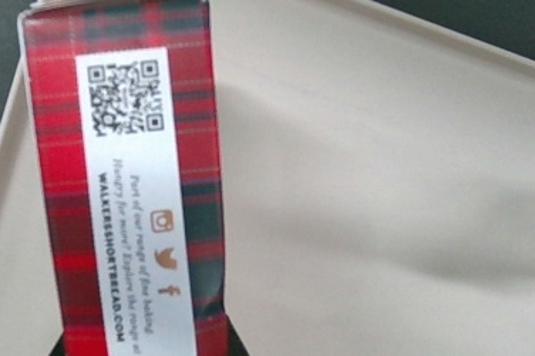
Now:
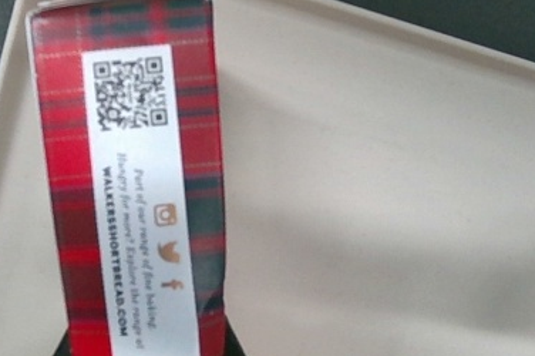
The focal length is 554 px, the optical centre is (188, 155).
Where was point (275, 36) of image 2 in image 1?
[268, 11]
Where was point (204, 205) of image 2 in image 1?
moved
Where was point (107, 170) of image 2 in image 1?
moved
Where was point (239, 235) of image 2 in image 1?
[229, 182]
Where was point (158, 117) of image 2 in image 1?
moved
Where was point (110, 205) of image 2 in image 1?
moved
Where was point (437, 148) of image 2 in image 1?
[405, 117]
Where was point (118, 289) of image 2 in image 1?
moved
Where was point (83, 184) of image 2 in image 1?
moved
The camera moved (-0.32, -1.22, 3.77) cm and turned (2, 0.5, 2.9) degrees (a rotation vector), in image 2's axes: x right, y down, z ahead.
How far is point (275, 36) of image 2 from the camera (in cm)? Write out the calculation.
Same point in image 1: (268, 11)
Lens distortion: small
Without the rotation = (268, 11) rotated by (-2, -0.5, -2.9) degrees = (256, 28)
Disparity in x = 256 - 275 = -19 px
Pixels from centre = 256 - 188 = 68 px
Depth = (focal length * move right - pixels from centre * move ahead) / disparity = (554 * (-0.32) - 68 * 3.77) / (-19) = (-177.28 - 256.36) / (-19) = -433.64 / (-19) = 22.8 cm
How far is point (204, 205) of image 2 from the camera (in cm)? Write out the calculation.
Same point in image 1: it moved, so can't triangulate
Depth ≈ 11.3 cm
